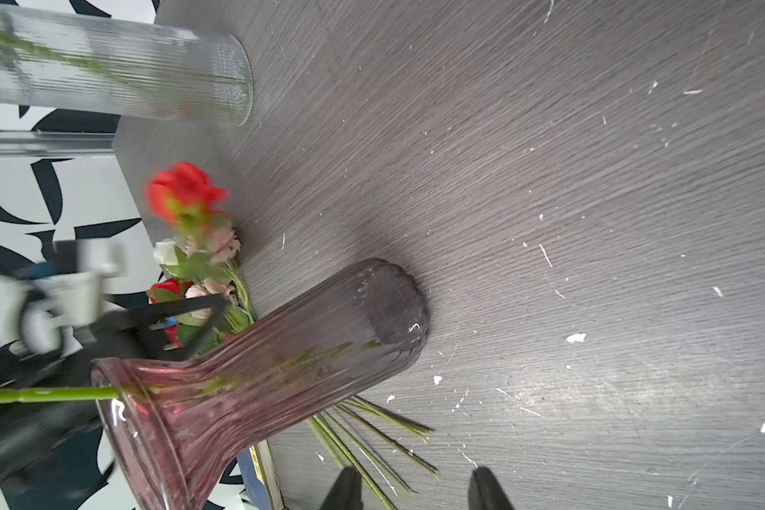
If you had to point to where the green stem at pixel column 102, row 394 isn't, would you point left or right of centre?
Answer: right
Shifting the gripper to the camera's left: is that moving closer to the green stem at pixel column 102, row 394?
Answer: yes
Should a hand pushing the vase at pixel column 191, row 412 toward the gripper rest on its left side, camera's view?
Answer: yes
If the vase at pixel column 191, row 412 gets towed away from the middle of the image, which side goes first, right or left?
Answer: left
